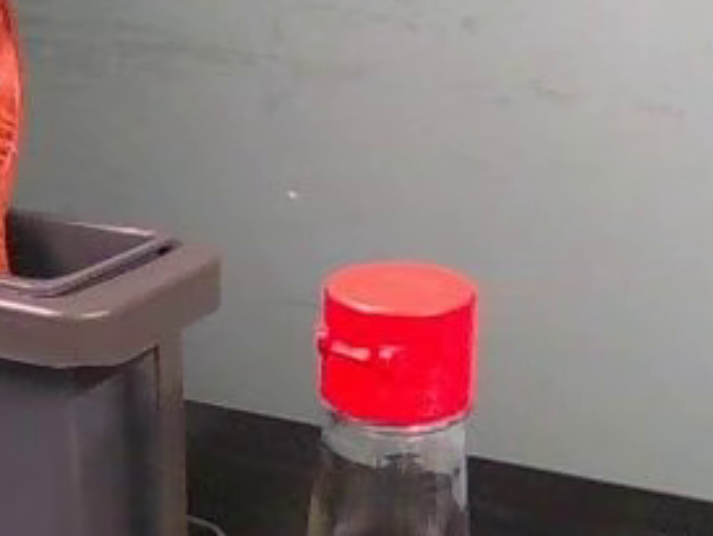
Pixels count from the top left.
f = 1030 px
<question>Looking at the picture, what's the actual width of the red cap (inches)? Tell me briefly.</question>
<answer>Measured across, the red cap comes to 1.1 inches.</answer>
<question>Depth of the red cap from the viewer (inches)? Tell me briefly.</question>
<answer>The red cap sits 7.2 inches from the camera.</answer>
